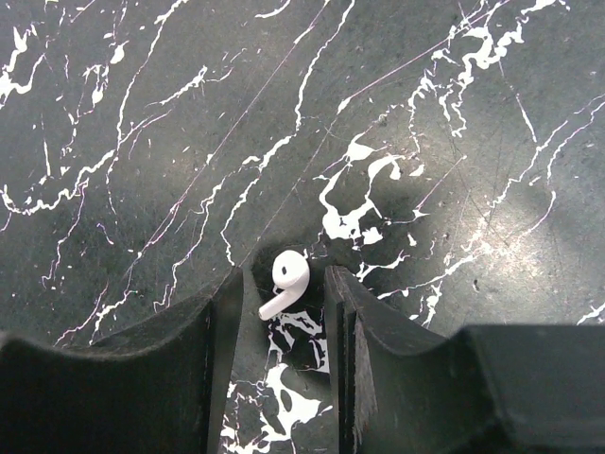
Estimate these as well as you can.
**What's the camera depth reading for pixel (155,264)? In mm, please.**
The camera is 177 millimeters from pixel (155,264).

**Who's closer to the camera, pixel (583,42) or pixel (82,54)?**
Pixel (583,42) is the nearer one.

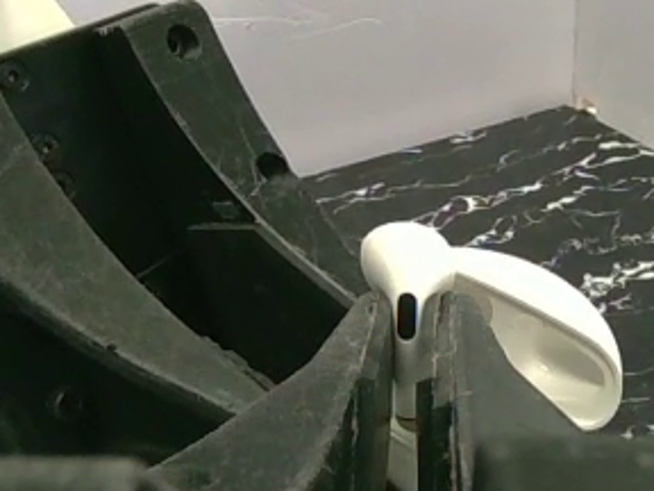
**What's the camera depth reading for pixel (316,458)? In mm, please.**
The camera is 80 millimeters from pixel (316,458).

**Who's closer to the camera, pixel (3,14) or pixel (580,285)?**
Pixel (3,14) is the nearer one.

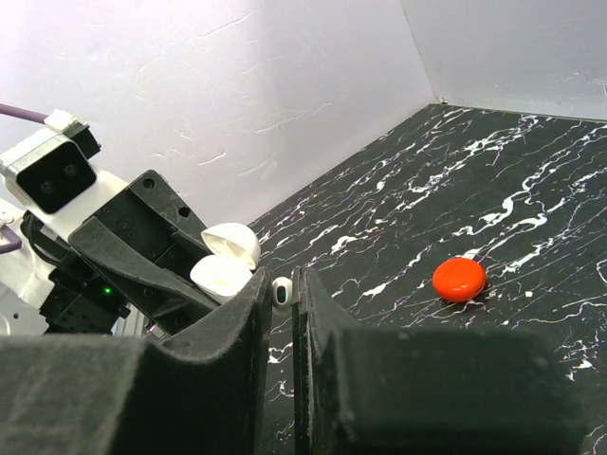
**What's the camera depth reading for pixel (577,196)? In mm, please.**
The camera is 389 millimeters from pixel (577,196).

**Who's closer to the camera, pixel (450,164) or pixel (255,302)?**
Pixel (255,302) is the nearer one.

